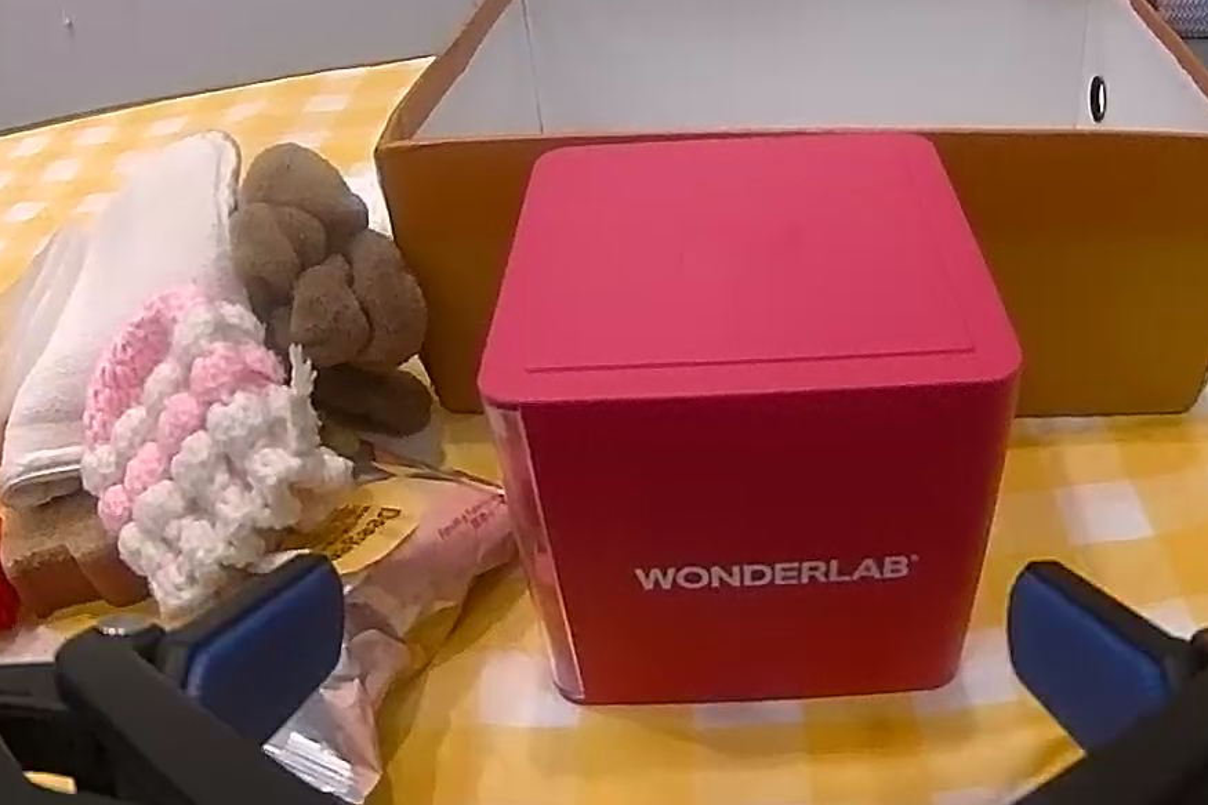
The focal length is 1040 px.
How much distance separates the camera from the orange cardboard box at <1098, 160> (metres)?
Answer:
Approximately 0.301 metres.
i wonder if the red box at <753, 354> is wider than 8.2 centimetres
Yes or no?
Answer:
yes
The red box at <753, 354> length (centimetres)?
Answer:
About 15.8 centimetres, I think.
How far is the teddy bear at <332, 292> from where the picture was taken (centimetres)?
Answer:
31.5 centimetres.
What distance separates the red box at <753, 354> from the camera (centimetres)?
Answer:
The depth is 22.2 centimetres.
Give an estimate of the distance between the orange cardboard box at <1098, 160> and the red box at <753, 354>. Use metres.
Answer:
Around 0.150 metres.
